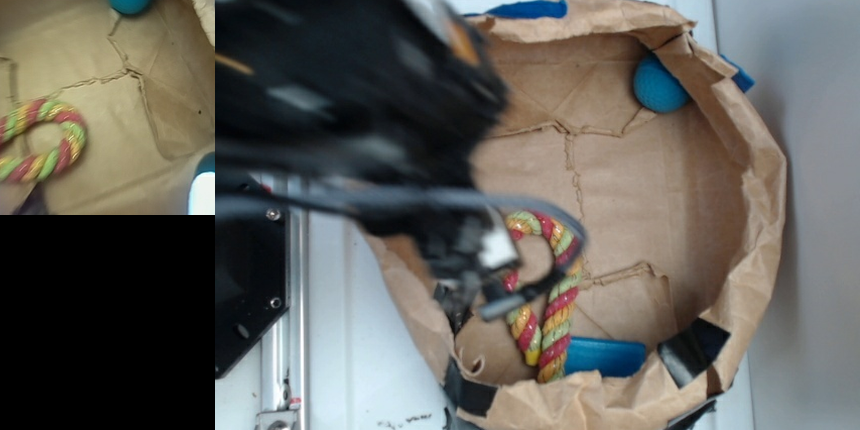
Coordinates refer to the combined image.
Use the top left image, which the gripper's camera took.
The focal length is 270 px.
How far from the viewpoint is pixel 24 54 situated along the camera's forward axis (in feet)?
0.783

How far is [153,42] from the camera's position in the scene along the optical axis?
0.247m

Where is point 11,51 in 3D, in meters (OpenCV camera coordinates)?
(-0.088, -0.052, 0.239)

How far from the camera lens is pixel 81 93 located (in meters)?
0.235

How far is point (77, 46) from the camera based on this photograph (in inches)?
9.56

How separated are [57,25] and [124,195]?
0.161 meters

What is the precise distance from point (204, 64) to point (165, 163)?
0.302 ft

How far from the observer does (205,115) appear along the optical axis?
0.238 meters

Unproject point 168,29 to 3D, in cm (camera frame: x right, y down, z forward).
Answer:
(5.7, -7.2, 25.0)

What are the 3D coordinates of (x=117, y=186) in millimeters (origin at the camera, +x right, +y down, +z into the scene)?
(8, 64, 222)

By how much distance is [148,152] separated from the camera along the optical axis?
22.8 cm

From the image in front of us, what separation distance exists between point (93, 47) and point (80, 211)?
139 millimetres

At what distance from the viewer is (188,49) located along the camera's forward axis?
0.803 ft

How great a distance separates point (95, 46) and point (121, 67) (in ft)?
0.098

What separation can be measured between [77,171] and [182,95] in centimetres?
11.1

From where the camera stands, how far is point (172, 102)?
0.238 metres

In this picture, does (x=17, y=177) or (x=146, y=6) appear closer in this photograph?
(x=17, y=177)

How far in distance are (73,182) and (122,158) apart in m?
0.044

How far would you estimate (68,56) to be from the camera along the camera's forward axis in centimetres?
24.1
